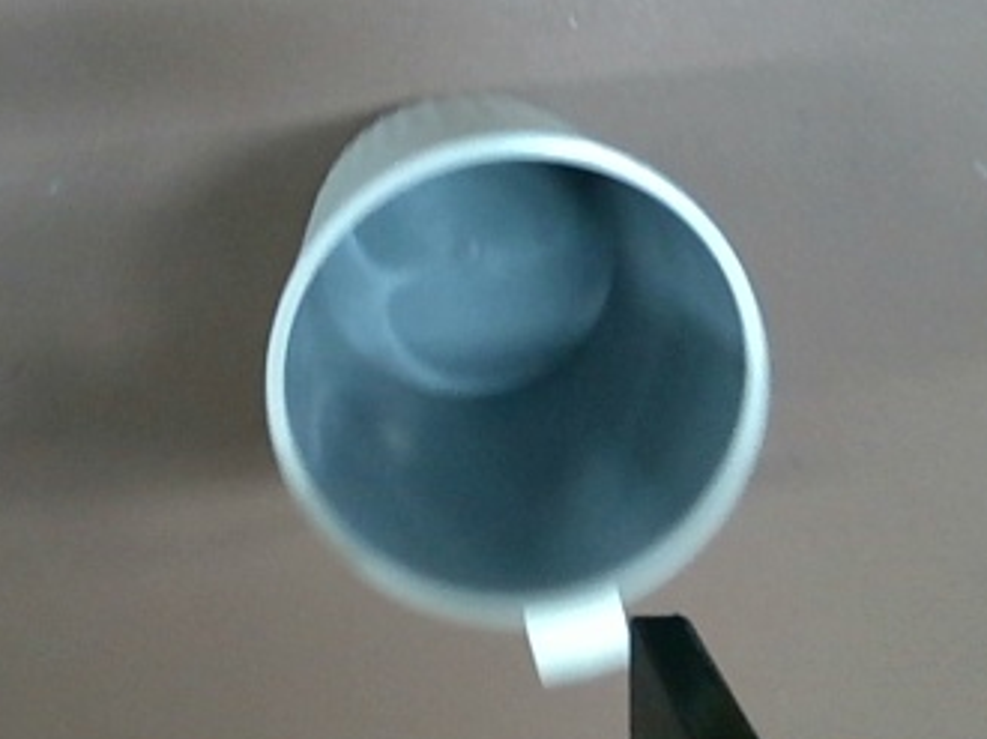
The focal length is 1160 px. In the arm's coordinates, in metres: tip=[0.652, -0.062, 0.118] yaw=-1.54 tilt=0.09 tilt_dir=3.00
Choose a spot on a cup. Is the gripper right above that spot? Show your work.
Cup: pixel (518, 345)
Where the gripper would land: (309, 499)
Offset right in the picture ≈ 0.047 m
Offset up in the picture ≈ 0.001 m
Picture right, in the arm's axes = (cos(yaw), sin(yaw)) = (cos(-1.54), sin(-1.54)) = (0.031, -1.000)
Picture up, in the arm's axes = (-sin(yaw), cos(yaw)) = (1.000, 0.031)
Move = offset right × picture right + offset up × picture up = 0.047 × (0.031, -1.000) + 0.001 × (1.000, 0.031) = (0.002, -0.047) m
Target = tip + move = (0.652, -0.062) + (0.002, -0.047) = (0.654, -0.109) m
Length of the move = √(0.002² + (-0.047)²) = 0.047 m
Lined up (within 0.02 m)? 0.047 ≥ 0.02, so no
